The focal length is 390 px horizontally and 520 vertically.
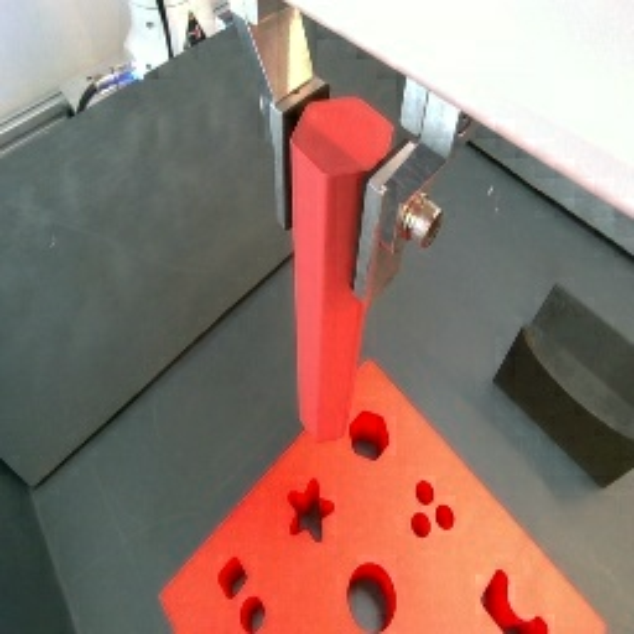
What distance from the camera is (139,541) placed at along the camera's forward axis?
348 mm

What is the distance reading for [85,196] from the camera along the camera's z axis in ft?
1.16

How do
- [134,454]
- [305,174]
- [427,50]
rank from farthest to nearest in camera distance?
[134,454], [305,174], [427,50]

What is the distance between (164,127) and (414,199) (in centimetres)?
35.4

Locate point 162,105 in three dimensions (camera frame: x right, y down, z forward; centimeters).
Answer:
(-14.9, -16.3, 39.0)

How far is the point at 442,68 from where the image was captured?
7.6 cm

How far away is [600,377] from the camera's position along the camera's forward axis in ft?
1.30

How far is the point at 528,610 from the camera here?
0.896ft

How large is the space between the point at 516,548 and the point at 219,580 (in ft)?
0.74

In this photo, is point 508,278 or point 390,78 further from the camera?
point 390,78

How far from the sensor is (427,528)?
30.5cm

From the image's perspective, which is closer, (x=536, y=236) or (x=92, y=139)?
(x=92, y=139)

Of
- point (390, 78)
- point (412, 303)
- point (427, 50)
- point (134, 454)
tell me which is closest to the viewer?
point (427, 50)

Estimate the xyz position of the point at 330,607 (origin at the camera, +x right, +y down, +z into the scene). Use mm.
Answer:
(15, 156, 278)

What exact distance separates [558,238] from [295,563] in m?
0.44

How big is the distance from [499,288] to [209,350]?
1.126 ft

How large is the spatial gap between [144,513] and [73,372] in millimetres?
122

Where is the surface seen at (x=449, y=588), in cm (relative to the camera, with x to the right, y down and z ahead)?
(10.2, 14.7, 28.1)

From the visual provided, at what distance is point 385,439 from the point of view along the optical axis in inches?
13.65

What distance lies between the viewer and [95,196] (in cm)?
35.9

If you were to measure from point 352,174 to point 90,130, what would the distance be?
1.080 ft

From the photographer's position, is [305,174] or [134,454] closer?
[305,174]

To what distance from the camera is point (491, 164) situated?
0.56 metres
